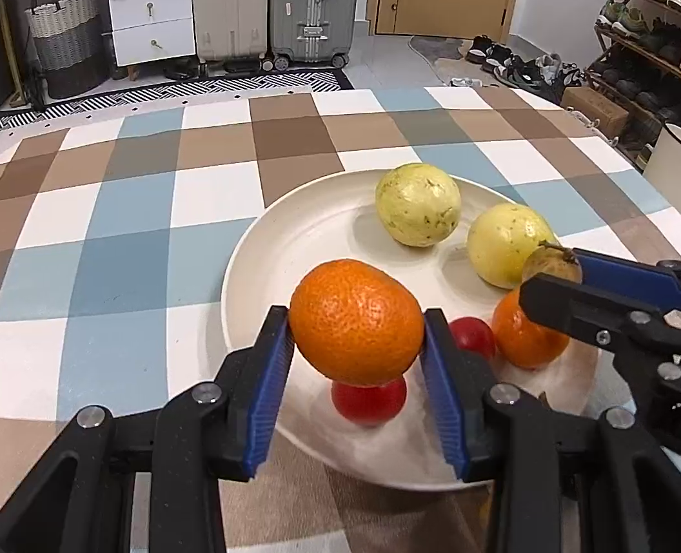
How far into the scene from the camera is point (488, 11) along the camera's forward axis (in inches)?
84.92

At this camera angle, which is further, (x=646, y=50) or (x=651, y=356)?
(x=646, y=50)

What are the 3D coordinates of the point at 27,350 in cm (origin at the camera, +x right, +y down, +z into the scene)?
(-21.5, 6.2, 20.9)

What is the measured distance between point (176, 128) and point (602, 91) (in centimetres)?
196.4

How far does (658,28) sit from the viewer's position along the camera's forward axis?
1.085 meters

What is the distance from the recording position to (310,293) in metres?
0.119

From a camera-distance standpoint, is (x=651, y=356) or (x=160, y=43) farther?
(x=160, y=43)

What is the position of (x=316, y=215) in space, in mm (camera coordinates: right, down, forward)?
(-17, -44, 288)

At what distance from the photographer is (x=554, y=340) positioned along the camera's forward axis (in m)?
0.199

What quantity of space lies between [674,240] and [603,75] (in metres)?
1.745

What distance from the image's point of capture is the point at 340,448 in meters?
0.189

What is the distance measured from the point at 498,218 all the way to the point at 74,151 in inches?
16.65

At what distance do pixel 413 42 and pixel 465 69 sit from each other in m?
0.456

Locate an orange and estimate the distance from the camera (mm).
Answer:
[356,321], 111 mm

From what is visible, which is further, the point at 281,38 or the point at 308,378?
the point at 281,38

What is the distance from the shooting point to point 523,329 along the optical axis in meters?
0.205

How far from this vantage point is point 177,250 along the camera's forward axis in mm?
278

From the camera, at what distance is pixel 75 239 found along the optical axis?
10.82 inches
